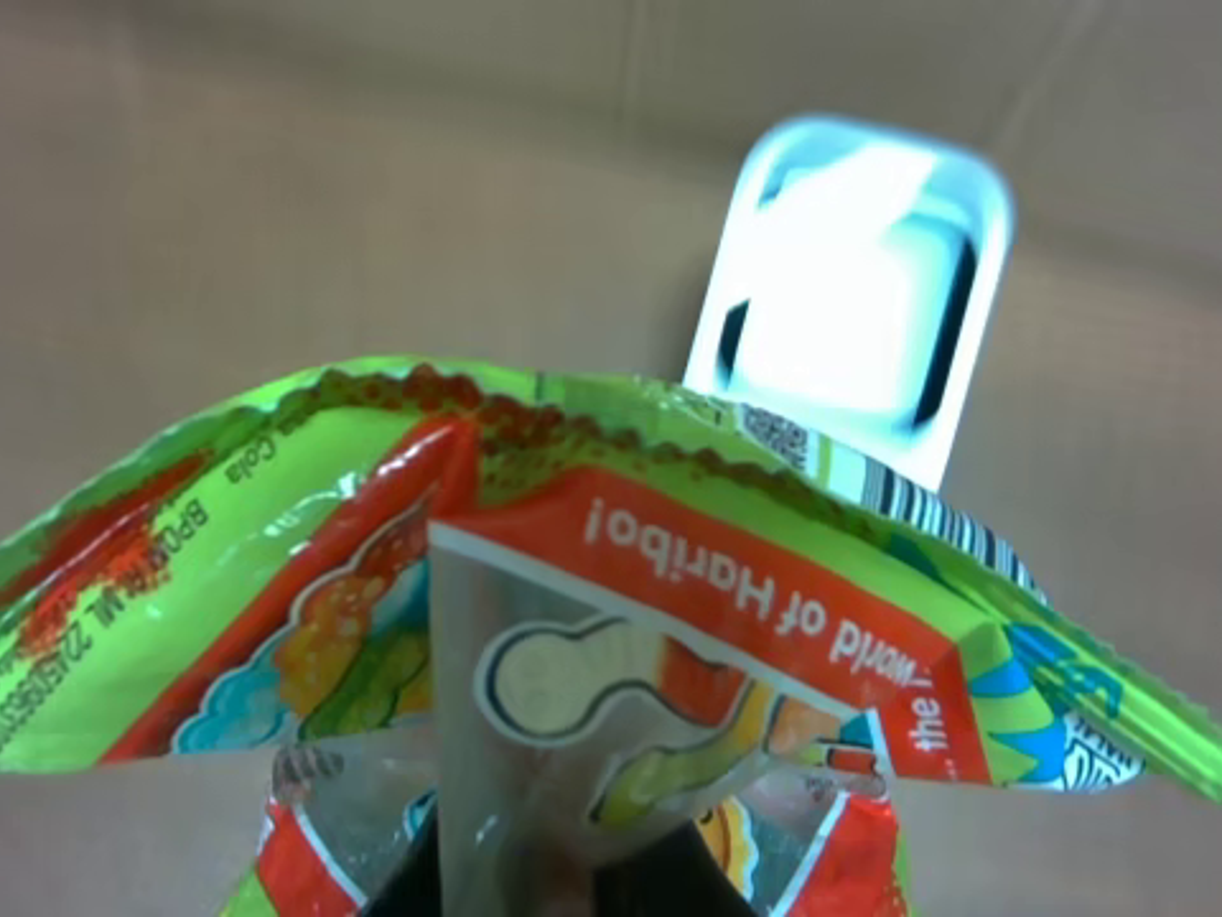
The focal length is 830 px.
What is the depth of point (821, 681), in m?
0.08
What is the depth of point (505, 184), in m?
0.37
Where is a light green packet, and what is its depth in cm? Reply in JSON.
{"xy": [194, 612], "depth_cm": 7.8}
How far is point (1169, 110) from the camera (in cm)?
34.6
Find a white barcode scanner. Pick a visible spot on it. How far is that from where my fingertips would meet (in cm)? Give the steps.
Where the fingertips would meet: at (555, 758), depth: about 9.5 cm
White barcode scanner: at (866, 227), depth: about 26.4 cm
Forward = object depth - fingertip depth = 26.4 - 9.5 = 16.9 cm
Right of the fingertips: about 9.9 cm
Down from the fingertips: about -10.7 cm
Straight-line distance = sqrt(forward^2 + right^2 + down^2) = sqrt(16.9^2 + 9.9^2 + (-10.7)^2) = 22.3 cm
